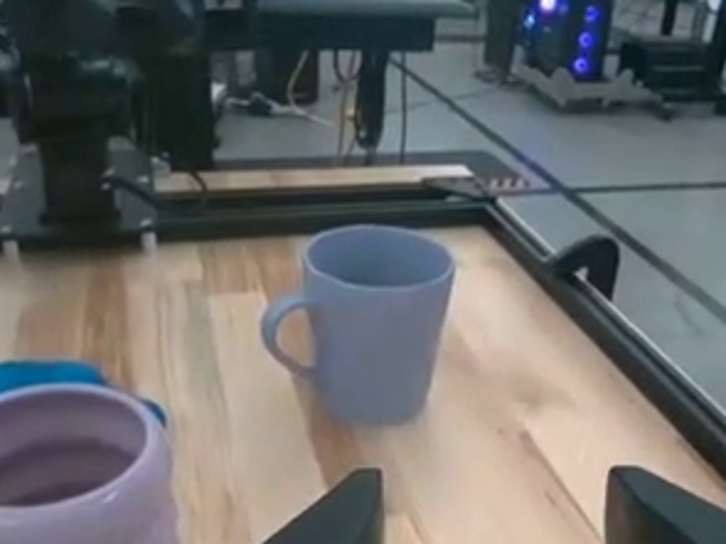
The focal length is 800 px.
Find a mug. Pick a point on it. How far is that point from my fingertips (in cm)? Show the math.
Where the fingertips would meet: pixel (495, 494), depth ~ 10.9 cm
Mug: pixel (375, 291), depth ~ 42.8 cm
Forward = object depth - fingertip depth = 42.8 - 10.9 = 31.9 cm
Right of the fingertips ~ -3.4 cm
Down from the fingertips ~ -5.4 cm
Straight-line distance = sqrt(forward**2 + right**2 + down**2) = sqrt(31.9**2 + (-3.4)**2 + (-5.4)**2) = 32.5 cm
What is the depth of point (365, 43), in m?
1.082
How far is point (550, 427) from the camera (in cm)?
50.1
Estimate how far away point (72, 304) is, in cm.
59.3
